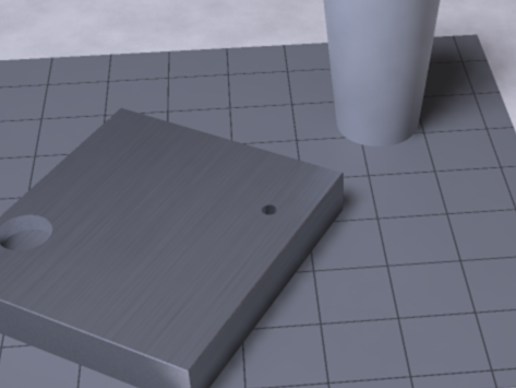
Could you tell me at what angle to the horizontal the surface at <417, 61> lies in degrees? 84°
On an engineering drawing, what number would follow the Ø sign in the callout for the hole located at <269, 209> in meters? 0.008 meters
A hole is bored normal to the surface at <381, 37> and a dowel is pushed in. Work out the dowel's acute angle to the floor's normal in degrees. 85°
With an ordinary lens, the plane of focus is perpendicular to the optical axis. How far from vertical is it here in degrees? 38°
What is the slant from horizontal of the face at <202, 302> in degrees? 0°
